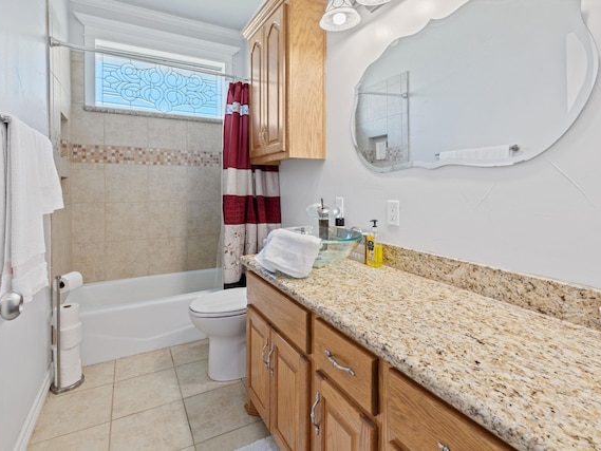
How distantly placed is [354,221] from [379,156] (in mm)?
370

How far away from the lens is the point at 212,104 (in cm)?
308

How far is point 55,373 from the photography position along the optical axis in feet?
5.79

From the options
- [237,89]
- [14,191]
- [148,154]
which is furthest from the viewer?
[148,154]

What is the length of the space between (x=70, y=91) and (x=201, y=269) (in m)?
1.85

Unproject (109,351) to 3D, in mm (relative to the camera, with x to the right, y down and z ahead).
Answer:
(-1317, 864, 2107)

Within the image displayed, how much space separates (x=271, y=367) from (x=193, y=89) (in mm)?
2698

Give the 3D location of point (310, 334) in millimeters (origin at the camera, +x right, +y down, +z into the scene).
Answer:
(29, 357, 1029)

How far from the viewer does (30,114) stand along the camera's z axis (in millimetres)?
1460

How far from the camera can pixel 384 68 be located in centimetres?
148

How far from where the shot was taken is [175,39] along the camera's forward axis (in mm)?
2775

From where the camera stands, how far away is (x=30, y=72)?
4.87 ft

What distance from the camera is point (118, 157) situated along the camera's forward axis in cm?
267

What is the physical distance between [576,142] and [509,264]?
0.39 m

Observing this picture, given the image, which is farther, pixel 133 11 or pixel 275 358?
pixel 133 11

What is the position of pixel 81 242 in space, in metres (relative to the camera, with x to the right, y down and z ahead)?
(-1.84, 0.14, 2.56)

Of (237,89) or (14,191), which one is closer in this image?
(14,191)

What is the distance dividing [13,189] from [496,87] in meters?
1.64

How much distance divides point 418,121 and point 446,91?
154mm

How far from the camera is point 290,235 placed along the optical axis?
49.3 inches

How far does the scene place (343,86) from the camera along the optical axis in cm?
175

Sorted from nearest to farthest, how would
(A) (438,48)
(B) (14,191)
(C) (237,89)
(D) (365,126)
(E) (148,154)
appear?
(B) (14,191) < (A) (438,48) < (D) (365,126) < (C) (237,89) < (E) (148,154)

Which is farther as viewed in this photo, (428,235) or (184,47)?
(184,47)
